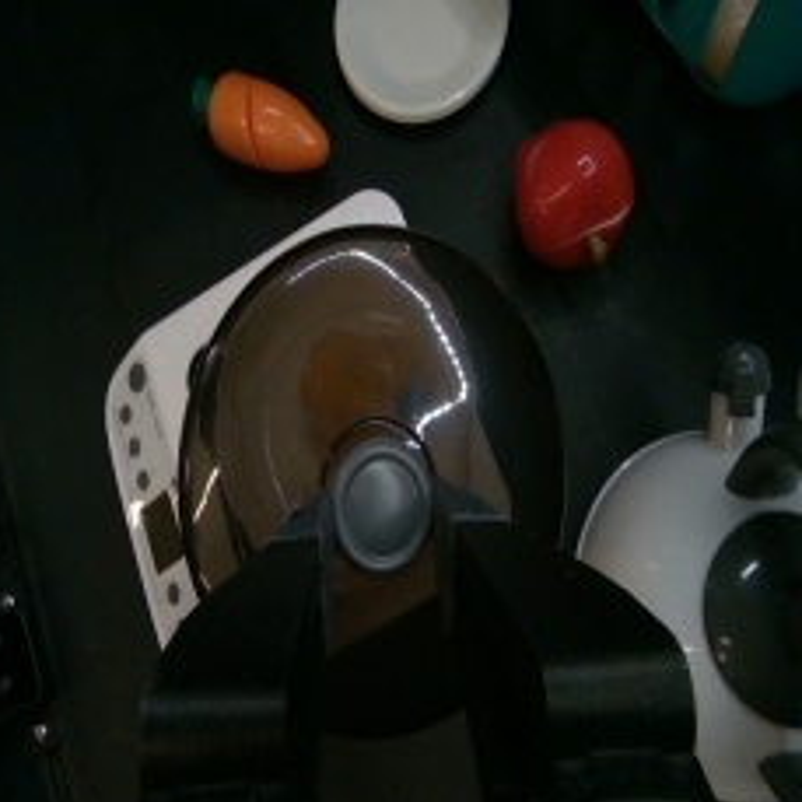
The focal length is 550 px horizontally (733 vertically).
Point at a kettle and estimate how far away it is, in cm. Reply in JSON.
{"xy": [730, 527], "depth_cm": 20.6}
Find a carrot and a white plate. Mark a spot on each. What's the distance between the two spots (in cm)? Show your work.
Carrot: at (264, 127), depth ≈ 30.7 cm
White plate: at (436, 43), depth ≈ 32.3 cm
Gap across the image ≈ 10.8 cm
Depth gap = 32.3 − 30.7 = 1.6 cm
Straight-line distance = √(gap across the image² + depth gap²) = √(10.8² + 1.6²) = 10.9 cm
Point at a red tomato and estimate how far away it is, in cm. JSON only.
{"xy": [572, 187], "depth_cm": 26.1}
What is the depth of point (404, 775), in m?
0.268
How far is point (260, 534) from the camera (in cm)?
14.8
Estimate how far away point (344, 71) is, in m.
0.327
